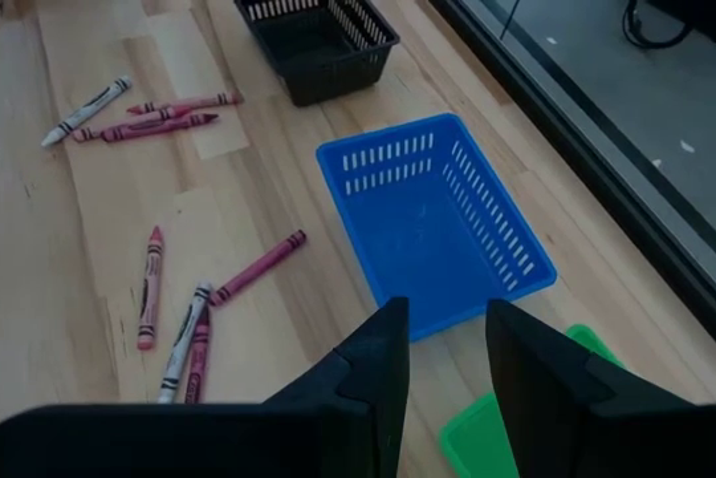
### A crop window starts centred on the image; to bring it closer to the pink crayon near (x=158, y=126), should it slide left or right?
Left.

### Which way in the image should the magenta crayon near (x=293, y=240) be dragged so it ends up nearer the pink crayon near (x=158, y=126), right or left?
Left.

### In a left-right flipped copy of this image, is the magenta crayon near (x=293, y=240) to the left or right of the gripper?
Right.

